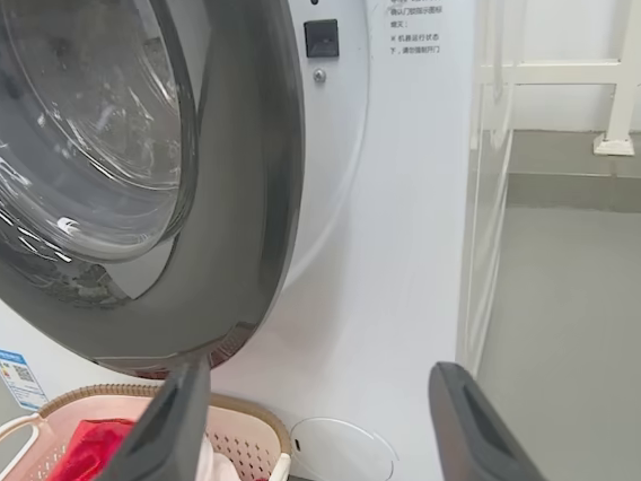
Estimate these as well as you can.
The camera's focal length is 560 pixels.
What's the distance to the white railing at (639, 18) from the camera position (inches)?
35.5
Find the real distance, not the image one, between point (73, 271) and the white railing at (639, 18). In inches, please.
35.9
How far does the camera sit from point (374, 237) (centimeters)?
37.4
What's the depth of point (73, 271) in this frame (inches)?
18.2
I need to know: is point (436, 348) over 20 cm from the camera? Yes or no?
yes
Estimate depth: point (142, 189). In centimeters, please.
45.6
